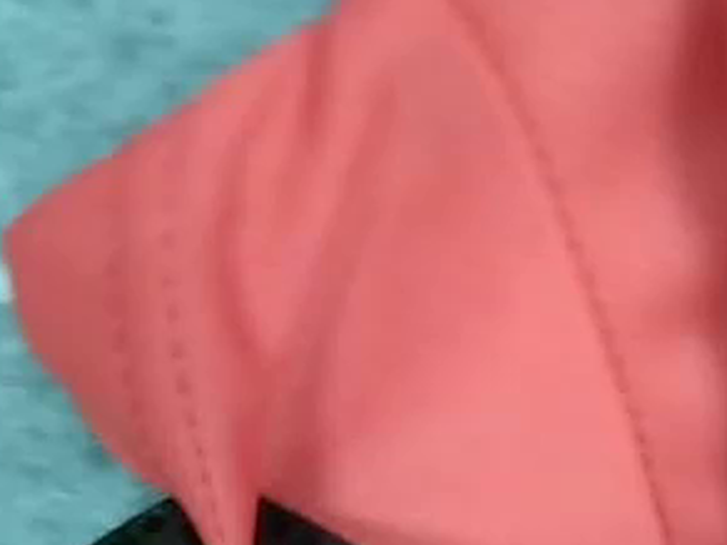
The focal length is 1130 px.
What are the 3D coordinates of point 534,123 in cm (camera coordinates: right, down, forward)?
(1.6, -1.4, 11.1)

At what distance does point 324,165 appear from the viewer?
0.11 metres

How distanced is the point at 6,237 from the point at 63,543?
0.122ft

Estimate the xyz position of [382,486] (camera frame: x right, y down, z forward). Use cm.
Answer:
(0.2, 2.3, 11.9)

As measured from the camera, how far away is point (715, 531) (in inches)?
4.94

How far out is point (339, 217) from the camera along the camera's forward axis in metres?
0.11

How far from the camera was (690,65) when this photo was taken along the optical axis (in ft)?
0.36

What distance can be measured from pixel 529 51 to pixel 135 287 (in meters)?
0.04

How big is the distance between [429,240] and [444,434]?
21 mm

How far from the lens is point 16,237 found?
0.364 ft

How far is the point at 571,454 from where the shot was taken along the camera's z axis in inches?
4.75

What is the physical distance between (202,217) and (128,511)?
3.6 centimetres

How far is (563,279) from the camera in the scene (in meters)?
0.12

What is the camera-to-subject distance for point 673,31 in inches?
4.29

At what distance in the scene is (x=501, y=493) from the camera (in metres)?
0.12

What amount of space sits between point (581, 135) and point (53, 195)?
52 mm

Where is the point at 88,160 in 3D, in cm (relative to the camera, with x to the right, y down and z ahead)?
(-2.7, -1.1, 11.0)

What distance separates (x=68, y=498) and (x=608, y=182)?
6.7 cm
